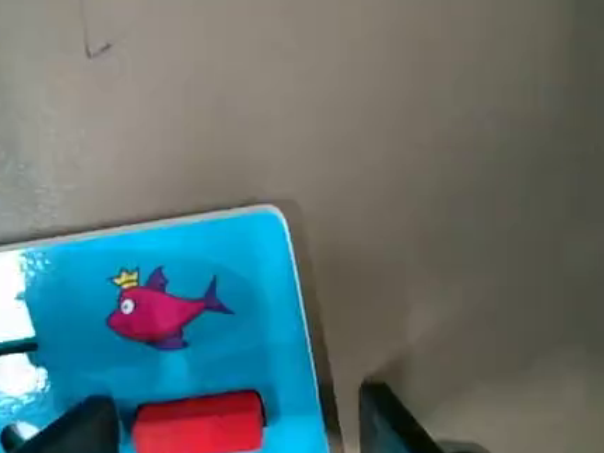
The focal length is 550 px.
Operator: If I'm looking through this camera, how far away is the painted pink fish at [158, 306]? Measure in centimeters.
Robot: From the lens, the painted pink fish at [158, 306] is about 13.7cm away.
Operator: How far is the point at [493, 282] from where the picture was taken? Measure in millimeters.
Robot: The point at [493, 282] lies at roughly 140mm from the camera.
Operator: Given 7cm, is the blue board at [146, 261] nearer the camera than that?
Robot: no
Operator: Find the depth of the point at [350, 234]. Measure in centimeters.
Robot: In this image, the depth of the point at [350, 234] is roughly 13.5cm.
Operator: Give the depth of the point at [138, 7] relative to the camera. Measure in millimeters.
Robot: Measured from the camera, the point at [138, 7] is 117mm away.
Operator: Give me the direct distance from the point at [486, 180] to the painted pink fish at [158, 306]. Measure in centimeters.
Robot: In the real scene, the point at [486, 180] and the painted pink fish at [158, 306] are separated by 8.6cm, point to point.
